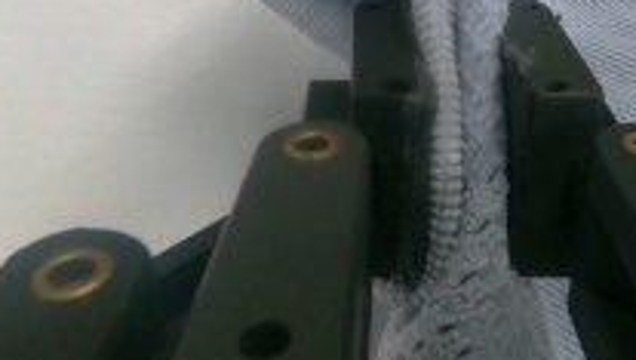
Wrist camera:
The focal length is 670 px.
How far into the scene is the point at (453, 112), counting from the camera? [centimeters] 8.9
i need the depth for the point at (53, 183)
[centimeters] 14.7
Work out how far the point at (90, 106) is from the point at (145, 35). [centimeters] 2.3
